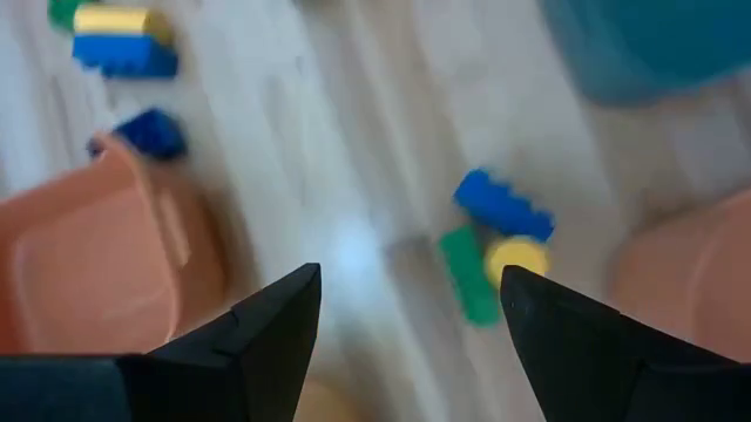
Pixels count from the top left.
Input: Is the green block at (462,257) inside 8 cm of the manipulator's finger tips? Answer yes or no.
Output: no
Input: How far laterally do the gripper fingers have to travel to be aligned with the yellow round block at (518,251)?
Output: 6.7 cm to the right
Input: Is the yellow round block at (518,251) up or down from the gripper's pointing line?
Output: down
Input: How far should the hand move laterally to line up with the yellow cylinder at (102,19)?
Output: 22.4 cm to the left
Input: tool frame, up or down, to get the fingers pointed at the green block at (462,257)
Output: down
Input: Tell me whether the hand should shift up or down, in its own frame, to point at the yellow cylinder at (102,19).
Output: up
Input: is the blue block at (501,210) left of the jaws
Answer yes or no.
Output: no
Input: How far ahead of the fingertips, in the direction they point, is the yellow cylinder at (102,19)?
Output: around 22.6 cm
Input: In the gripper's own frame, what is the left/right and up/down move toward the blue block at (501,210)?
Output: 6.6 cm to the right and 2.4 cm down
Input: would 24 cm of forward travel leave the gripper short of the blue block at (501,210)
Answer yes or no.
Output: no
